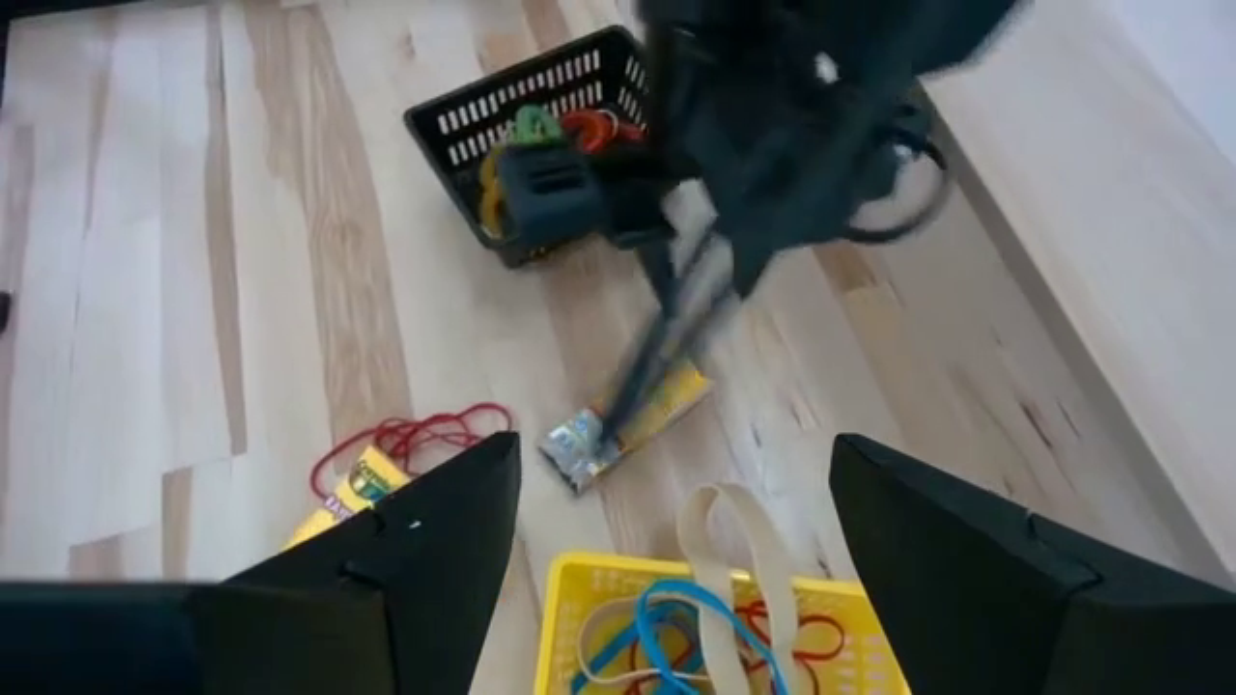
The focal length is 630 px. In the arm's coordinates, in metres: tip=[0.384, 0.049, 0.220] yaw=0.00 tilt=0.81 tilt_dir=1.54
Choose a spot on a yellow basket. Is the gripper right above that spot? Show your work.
Yellow basket: pixel (593, 578)
Spot straight below the gripper: (629, 573)
Error right in the image ~ -0.015 m
Error up in the image ~ 0.000 m
Image right, in the arm's axes = (cos(yaw), sin(yaw)) = (cos(0.00), sin(0.00)) = (1.000, 0.000)
Image up, in the arm's axes = (-sin(yaw), cos(yaw)) = (0.000, 1.000)
Move = error right * image right + error up * image up = -0.015 * (1.000, 0.000) + 0.000 * (0.000, 1.000) = (-0.015, 0.000) m
Target = tip + move = (0.384, 0.049) + (-0.015, 0.000) = (0.369, 0.049) m
Distance to move = sqrt((-0.015)**2 + 0.000**2) = 0.015 m
Lined up (within 0.02 m)? 0.015 < 0.02, so yes
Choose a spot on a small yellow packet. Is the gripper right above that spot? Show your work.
Small yellow packet: pixel (375, 479)
Spot straight below the gripper: (629, 573)
Error right in the image ~ -0.124 m
Error up in the image ~ 0.047 m
Image right, in the arm's axes = (cos(yaw), sin(yaw)) = (cos(0.00), sin(0.00)) = (1.000, 0.000)
Image up, in the arm's axes = (-sin(yaw), cos(yaw)) = (0.000, 1.000)
Move = error right * image right + error up * image up = -0.124 * (1.000, 0.000) + 0.047 * (0.000, 1.000) = (-0.124, 0.047) m
Target = tip + move = (0.384, 0.049) + (-0.124, 0.047) = (0.260, 0.096) m
Distance to move = sqrt((-0.124)**2 + 0.047**2) = 0.133 m
Lined up (within 0.02 m)? 0.133 >= 0.02, so no
